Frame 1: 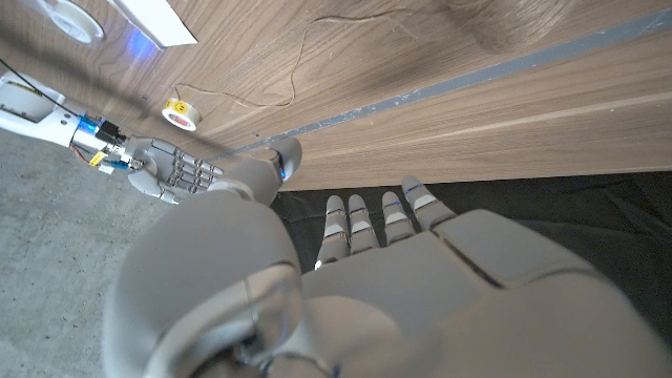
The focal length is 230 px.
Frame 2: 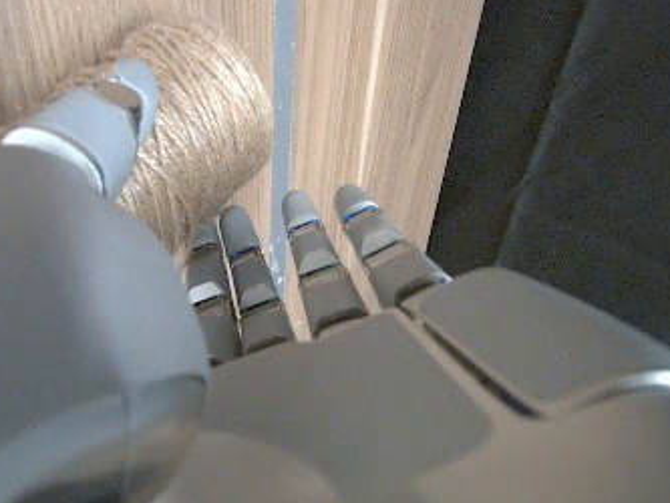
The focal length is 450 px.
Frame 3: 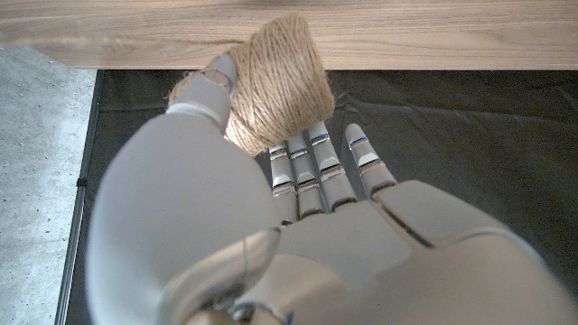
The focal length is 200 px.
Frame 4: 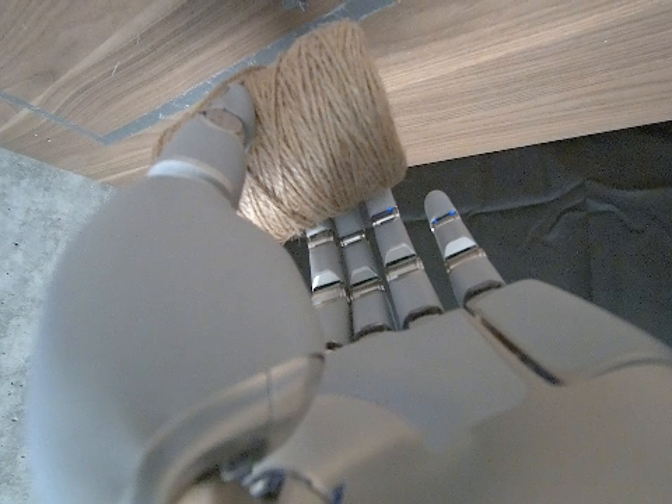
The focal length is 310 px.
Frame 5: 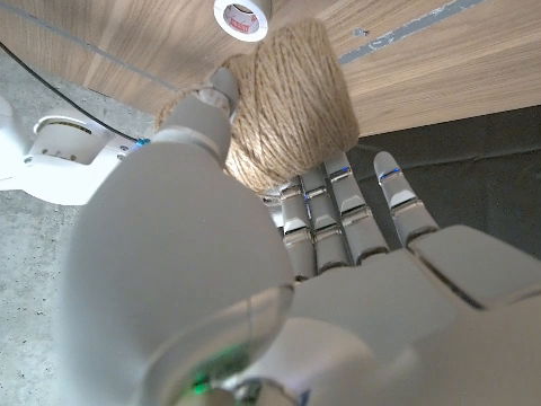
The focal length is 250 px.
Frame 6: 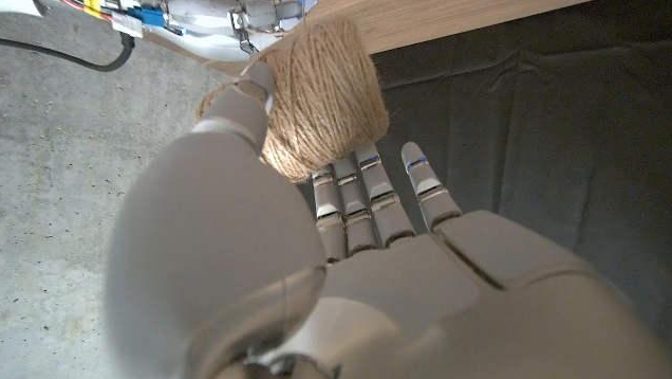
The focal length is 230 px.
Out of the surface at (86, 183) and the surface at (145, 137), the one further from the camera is the surface at (145, 137).
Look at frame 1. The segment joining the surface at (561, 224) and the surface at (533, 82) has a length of 25.3 cm.
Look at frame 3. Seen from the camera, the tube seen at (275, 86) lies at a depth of 11.3 cm.
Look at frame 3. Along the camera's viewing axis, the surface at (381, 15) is 30.0 cm out.
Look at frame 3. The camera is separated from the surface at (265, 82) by 11.3 cm.
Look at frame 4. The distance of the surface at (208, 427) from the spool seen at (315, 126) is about 9.7 cm.
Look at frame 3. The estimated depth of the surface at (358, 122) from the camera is 39.8 cm.
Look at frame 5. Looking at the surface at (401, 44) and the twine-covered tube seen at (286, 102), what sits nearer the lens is the twine-covered tube seen at (286, 102).
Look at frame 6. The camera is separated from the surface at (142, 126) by 68.8 cm.
